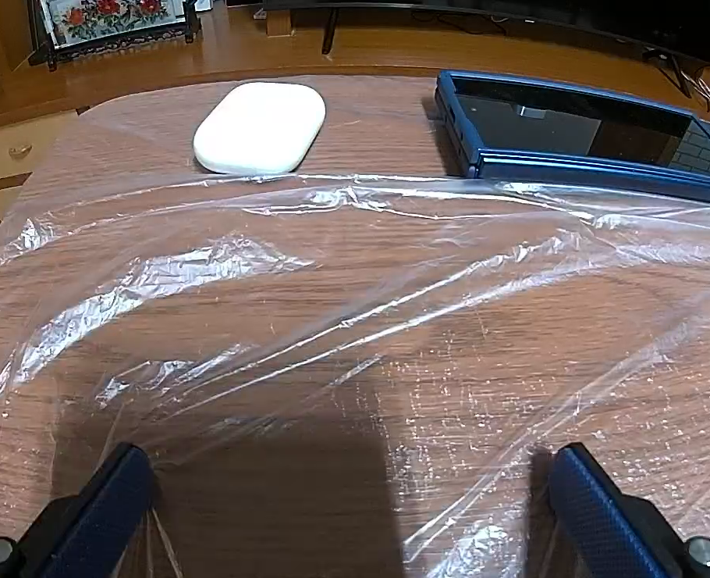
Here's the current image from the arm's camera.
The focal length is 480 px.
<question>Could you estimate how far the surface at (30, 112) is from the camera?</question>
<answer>88.3 centimeters</answer>
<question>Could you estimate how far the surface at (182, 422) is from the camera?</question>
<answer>11.5 centimeters</answer>
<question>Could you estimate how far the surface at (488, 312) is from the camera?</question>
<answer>13.8 centimeters</answer>
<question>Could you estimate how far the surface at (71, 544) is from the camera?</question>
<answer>6.5 centimeters</answer>
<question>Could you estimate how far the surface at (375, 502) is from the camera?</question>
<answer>10.4 centimeters</answer>
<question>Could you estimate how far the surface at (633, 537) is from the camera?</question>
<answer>6.6 centimeters</answer>
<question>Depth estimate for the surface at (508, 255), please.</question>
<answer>15.2 centimeters</answer>
